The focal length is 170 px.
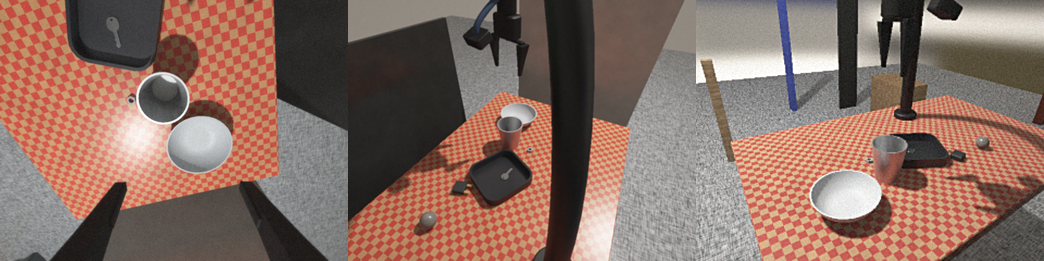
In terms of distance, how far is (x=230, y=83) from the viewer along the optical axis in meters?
0.357

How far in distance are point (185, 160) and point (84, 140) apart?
0.811 feet

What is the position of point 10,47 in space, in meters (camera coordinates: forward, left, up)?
(0.324, 0.307, 0.156)

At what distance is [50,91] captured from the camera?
1.180ft

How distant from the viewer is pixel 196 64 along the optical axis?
13.43 inches

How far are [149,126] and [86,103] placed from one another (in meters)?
0.145

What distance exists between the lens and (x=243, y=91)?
36.5 centimetres

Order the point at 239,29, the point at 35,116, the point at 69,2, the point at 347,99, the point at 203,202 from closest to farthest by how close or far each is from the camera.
the point at 69,2
the point at 239,29
the point at 35,116
the point at 347,99
the point at 203,202

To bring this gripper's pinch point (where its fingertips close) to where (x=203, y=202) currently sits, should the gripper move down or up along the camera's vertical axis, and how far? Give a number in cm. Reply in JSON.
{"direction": "down", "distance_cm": 25.2}

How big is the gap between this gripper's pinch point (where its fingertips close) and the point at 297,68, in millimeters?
824

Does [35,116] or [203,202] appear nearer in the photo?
[35,116]

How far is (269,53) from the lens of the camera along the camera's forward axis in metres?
0.334

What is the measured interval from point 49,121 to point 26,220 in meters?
1.996

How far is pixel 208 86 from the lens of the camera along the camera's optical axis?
0.359 m

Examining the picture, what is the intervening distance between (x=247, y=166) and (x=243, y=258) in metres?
0.278

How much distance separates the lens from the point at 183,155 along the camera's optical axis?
415mm

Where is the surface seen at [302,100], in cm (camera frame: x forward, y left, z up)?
(72.9, -54.3, 12.6)

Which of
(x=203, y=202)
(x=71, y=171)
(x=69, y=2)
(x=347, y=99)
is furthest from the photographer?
(x=203, y=202)

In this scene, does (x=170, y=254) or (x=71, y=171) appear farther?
(x=170, y=254)

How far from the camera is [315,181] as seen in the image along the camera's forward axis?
154.9 cm

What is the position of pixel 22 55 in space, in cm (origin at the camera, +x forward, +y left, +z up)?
(33.0, 28.9, 14.3)

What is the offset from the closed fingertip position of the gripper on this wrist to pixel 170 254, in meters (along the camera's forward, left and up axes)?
(0.433, 0.020, -0.362)

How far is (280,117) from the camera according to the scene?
4.207ft

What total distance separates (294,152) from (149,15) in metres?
1.564

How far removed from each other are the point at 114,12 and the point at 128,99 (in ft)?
0.499

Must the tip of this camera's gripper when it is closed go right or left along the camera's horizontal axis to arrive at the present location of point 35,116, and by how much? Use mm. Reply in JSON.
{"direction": "left", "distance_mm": 314}

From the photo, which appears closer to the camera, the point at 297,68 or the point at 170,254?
the point at 170,254
